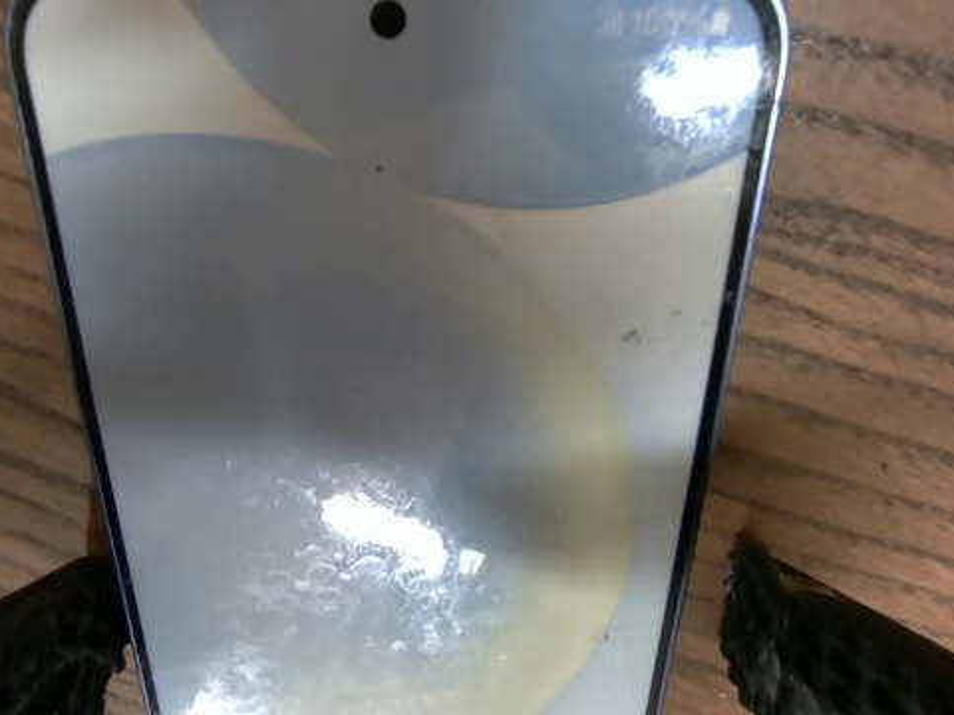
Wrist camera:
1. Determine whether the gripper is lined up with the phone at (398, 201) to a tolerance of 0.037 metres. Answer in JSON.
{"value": false}
